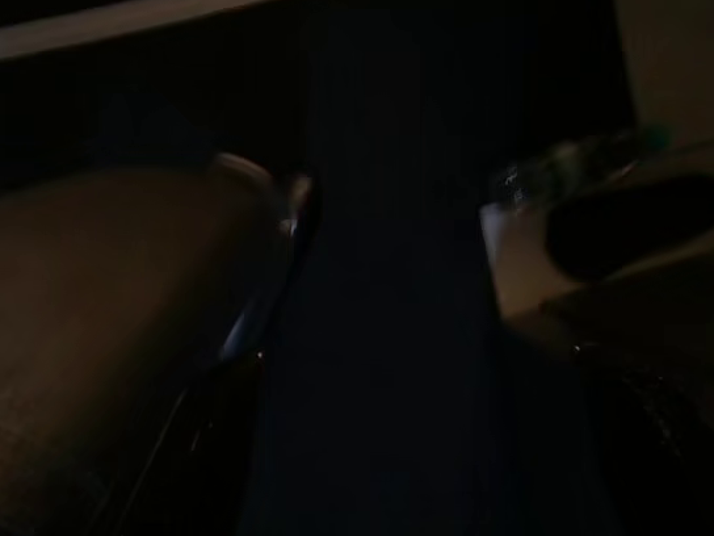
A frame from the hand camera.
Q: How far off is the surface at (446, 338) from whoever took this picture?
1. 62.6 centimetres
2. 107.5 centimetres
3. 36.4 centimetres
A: 1
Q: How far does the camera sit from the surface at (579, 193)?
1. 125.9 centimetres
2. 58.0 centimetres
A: 2
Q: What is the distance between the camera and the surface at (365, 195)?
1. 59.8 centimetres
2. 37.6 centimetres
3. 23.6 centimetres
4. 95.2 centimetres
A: 1
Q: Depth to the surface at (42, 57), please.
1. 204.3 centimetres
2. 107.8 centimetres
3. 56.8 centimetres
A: 3
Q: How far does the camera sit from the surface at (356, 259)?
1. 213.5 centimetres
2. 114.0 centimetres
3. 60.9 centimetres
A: 3
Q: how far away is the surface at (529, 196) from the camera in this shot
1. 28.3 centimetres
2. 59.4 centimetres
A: 2
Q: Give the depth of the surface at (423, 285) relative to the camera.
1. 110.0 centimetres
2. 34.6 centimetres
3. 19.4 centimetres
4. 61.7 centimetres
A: 4
